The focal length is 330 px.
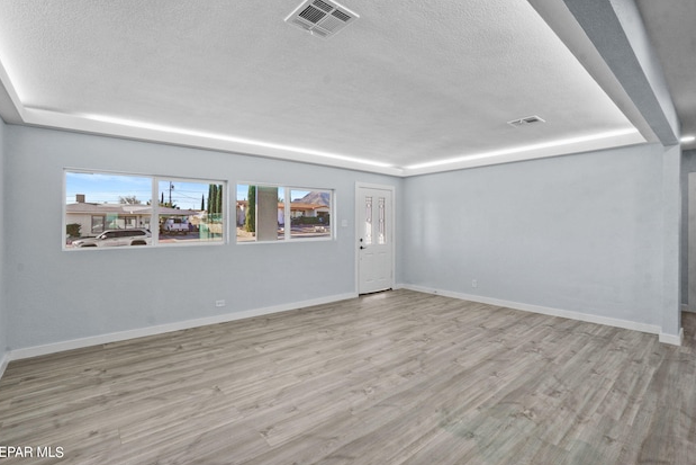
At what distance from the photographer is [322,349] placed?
3.74m

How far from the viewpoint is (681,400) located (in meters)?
2.65

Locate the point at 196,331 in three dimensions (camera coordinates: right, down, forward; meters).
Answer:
(-2.02, 1.32, 4.34)

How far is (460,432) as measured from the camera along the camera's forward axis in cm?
223

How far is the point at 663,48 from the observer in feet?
7.89

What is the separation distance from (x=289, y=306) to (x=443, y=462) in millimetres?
3857

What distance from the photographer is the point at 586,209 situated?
4.86 metres

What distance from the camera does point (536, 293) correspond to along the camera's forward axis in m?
5.36

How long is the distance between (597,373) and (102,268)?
17.9 feet

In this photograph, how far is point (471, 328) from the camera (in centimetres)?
452

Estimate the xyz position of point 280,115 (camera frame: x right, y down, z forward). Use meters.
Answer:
(-0.76, -1.31, 3.67)

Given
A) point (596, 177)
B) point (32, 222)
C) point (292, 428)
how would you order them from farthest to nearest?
1. point (596, 177)
2. point (32, 222)
3. point (292, 428)

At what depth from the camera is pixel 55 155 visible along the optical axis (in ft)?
11.9

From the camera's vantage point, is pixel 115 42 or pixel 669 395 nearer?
pixel 115 42

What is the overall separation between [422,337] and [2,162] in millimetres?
4953

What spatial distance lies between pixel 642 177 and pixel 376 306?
166 inches

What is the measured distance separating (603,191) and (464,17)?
4.10 metres

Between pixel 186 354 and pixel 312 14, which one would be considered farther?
pixel 186 354

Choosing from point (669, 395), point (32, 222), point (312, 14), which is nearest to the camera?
point (312, 14)

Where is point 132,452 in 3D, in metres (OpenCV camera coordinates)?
(-1.35, 1.37, 2.03)

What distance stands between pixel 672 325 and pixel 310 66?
16.2 feet

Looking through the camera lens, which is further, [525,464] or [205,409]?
[205,409]

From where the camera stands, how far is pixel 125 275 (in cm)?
403
